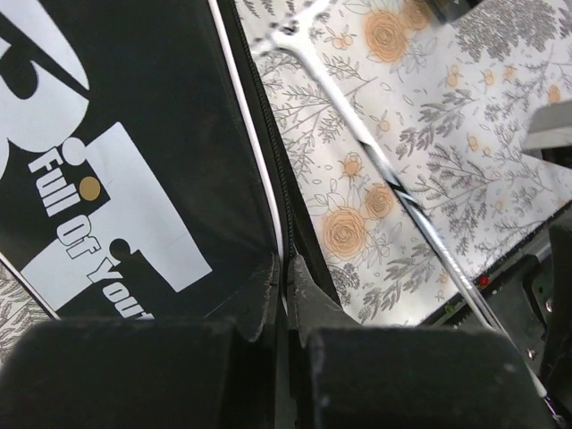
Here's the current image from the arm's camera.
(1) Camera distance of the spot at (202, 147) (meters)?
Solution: 0.177
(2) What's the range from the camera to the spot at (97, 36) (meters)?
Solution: 0.180
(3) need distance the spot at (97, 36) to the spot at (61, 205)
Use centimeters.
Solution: 9.2
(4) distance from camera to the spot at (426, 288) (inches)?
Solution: 12.2
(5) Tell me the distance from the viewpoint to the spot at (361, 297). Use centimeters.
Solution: 28.6
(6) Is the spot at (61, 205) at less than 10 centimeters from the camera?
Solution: No
